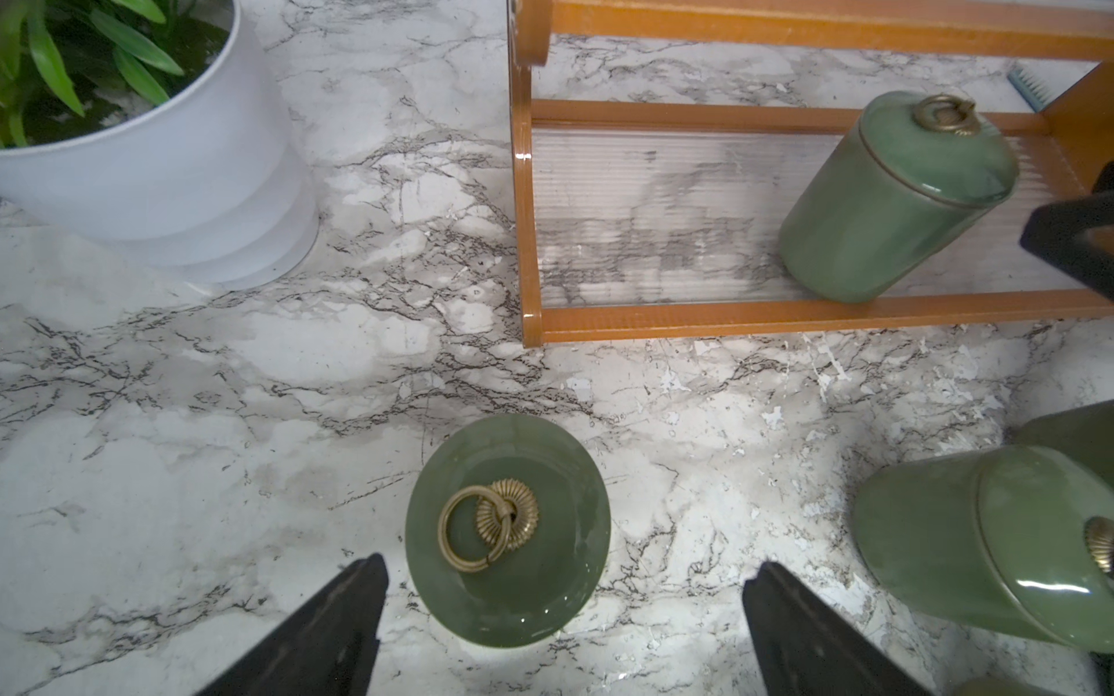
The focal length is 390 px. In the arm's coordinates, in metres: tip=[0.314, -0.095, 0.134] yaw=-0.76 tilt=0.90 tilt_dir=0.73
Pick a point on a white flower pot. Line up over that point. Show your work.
White flower pot: at (151, 151)
Going straight down, the gripper lands at: (550, 566)
Offset right in the picture ≈ -0.159 m
Offset up in the picture ≈ 0.135 m
Picture right, in the arm's axes = (cos(yaw), sin(yaw)) = (cos(-0.76), sin(-0.76)) = (0.725, -0.689)
Picture up, in the arm's axes = (-sin(yaw), cos(yaw)) = (0.689, 0.725)
Move = offset right × picture right + offset up × picture up = -0.159 × (0.725, -0.689) + 0.135 × (0.689, 0.725) = (-0.022, 0.207) m
New position = tip + move = (0.314, -0.095) + (-0.022, 0.207) = (0.292, 0.112) m
Distance to move = √((-0.022)² + 0.207²) = 0.208 m
Lined up already (within 0.02 m)? 0.208 ≥ 0.02, so no
